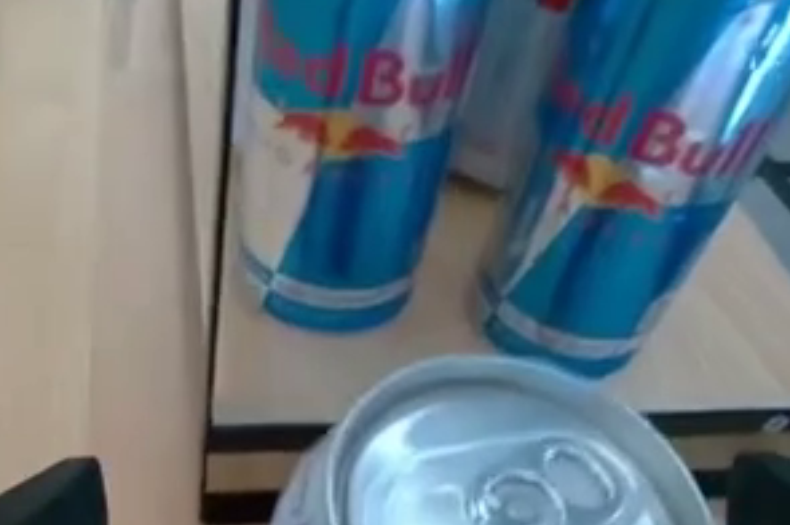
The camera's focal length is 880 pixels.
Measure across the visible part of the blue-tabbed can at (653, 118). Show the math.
True size ~ 4.8 cm
Endpoints: (550, 82), (759, 157)
Apparent size = sqrt((759 - 550)**2 + (157 - 82)**2) = 222 px
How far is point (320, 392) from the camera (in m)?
0.23
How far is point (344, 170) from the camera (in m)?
0.21
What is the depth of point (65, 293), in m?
0.30
